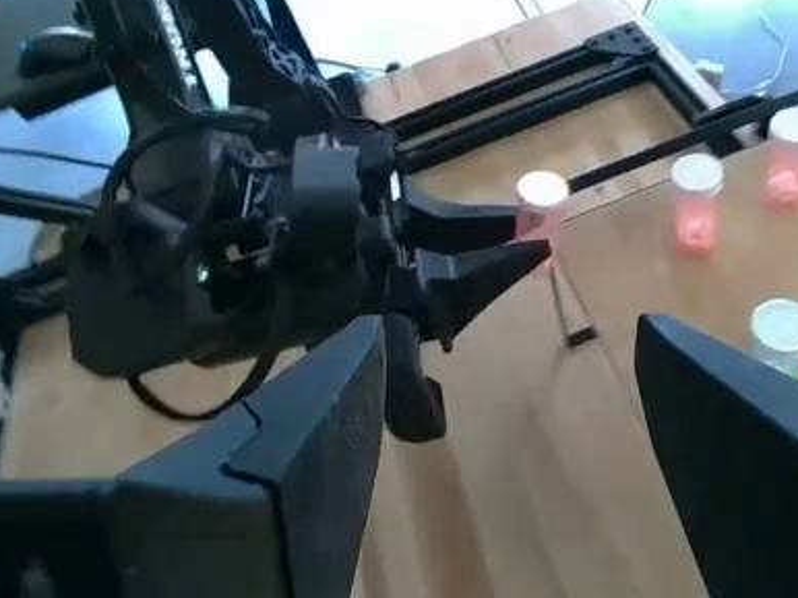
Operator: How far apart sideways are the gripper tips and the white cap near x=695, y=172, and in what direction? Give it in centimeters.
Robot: Lining my fingers up with the white cap near x=695, y=172 takes a sideways move of 11.8 cm right.
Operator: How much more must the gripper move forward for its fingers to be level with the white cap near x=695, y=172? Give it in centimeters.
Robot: Only counting the approach direction, the white cap near x=695, y=172 is forward of the fingertip plane by 25.4 cm.
